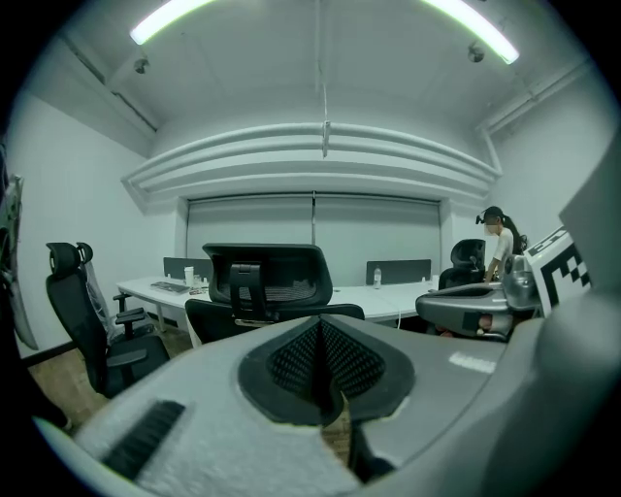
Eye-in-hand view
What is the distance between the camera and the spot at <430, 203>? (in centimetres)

Approximately 153.9cm

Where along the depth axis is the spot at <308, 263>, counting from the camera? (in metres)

Approximately 0.344m

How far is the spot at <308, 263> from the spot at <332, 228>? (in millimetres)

Approximately 1268mm

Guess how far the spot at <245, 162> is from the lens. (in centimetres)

Approximately 127.7cm

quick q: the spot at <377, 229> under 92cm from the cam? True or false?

False

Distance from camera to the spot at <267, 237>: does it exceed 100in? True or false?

False

